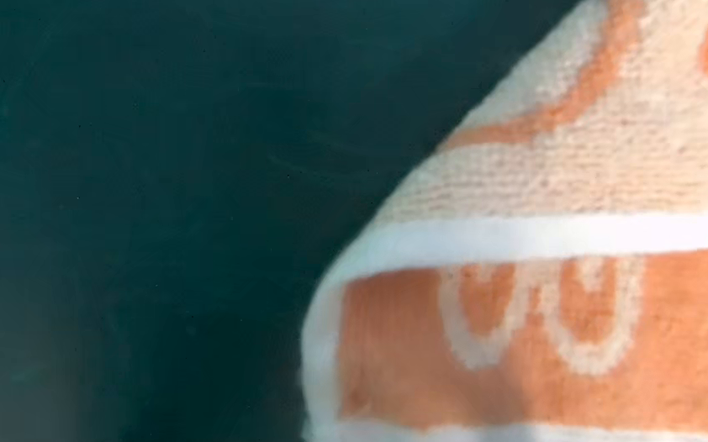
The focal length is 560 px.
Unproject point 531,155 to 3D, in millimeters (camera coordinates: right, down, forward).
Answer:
(29, -10, 91)

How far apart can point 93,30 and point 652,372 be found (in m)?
0.107

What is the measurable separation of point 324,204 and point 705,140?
64mm

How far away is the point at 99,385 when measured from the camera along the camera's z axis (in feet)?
0.321

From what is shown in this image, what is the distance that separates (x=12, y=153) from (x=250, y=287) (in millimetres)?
43

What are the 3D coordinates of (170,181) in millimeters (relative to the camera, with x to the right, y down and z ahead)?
(-30, -6, 91)

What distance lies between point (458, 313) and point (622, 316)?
28 mm

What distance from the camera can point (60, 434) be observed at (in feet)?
0.325

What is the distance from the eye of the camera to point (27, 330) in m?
0.094

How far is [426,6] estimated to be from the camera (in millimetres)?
90

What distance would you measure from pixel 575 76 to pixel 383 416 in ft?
0.202

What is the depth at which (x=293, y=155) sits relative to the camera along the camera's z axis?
0.093 m

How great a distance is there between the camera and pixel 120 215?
9.2 centimetres

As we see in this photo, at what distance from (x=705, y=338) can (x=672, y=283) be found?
11 mm

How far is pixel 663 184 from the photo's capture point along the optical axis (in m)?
0.095

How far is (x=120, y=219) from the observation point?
92mm

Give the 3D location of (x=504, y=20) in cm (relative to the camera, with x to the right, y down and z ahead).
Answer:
(2.5, -3.1, 9.2)

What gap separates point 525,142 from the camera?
0.091 m
